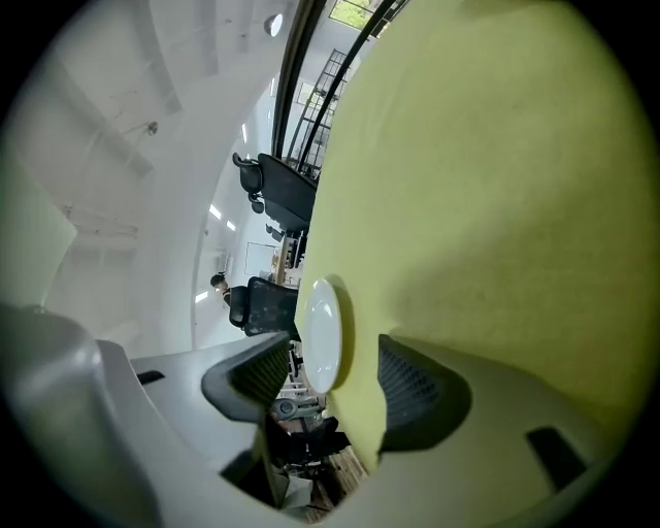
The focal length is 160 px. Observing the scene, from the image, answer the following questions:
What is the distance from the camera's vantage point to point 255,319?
3.834 feet

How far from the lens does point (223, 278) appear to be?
180.4 cm

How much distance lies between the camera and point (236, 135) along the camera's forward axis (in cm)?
236.2

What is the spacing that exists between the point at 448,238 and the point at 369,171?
0.419 ft

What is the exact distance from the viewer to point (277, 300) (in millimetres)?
1165

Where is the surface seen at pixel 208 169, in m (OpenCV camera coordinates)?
(-2.217, -1.659, 2.128)

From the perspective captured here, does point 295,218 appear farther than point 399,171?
Yes

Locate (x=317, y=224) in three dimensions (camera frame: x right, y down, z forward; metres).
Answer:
(-0.033, -0.082, 0.336)

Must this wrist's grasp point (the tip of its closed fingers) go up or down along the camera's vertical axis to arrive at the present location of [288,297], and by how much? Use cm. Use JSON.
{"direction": "down", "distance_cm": 22.5}

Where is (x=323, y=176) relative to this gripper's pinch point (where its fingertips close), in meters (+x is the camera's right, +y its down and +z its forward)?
(-0.015, -0.267, 0.258)

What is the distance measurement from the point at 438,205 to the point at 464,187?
1.8cm

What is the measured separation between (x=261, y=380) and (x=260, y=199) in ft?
4.665

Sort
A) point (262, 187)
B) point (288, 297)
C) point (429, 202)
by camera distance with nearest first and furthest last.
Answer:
point (429, 202) → point (262, 187) → point (288, 297)

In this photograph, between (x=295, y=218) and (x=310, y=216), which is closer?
(x=310, y=216)

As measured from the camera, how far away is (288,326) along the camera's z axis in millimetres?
1171

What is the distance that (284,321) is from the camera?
117.0 centimetres

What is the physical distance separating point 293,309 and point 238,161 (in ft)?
3.391

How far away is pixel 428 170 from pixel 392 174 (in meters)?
0.041

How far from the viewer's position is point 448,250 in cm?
7.2

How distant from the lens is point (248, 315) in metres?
1.164

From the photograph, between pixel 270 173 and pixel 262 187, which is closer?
pixel 270 173

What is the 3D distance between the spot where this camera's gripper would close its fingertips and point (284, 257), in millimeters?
1727

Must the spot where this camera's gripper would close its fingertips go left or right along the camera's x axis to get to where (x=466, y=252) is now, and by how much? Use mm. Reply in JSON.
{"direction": "right", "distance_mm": 72}

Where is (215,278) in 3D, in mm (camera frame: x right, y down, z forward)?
(-1506, 223, 1729)

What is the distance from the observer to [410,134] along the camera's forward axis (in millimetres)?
102

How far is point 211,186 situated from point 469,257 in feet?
11.090

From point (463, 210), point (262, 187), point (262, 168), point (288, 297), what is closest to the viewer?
point (463, 210)
